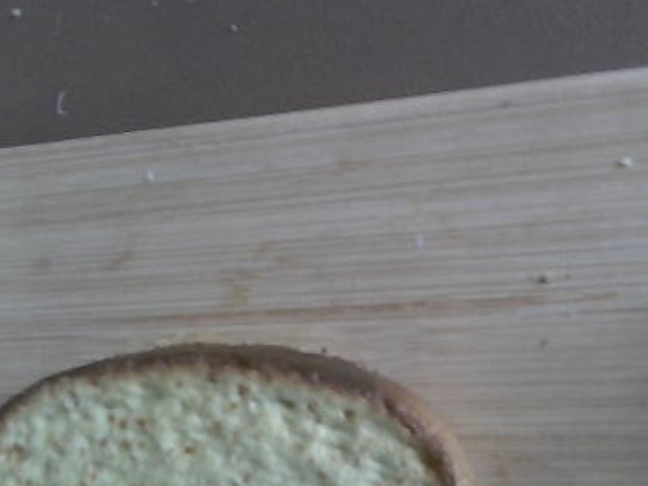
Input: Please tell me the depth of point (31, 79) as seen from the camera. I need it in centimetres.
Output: Roughly 19.7 centimetres from the viewpoint.
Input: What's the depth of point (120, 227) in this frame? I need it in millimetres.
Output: Point (120, 227) sits about 172 millimetres away.
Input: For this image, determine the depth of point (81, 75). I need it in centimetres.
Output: It's roughly 19.4 centimetres from the lens.
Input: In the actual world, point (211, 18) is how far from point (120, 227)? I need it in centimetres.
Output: About 5.0 centimetres.
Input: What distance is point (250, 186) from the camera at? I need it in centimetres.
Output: It's 16.4 centimetres away.
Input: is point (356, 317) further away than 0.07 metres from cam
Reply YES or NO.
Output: YES.
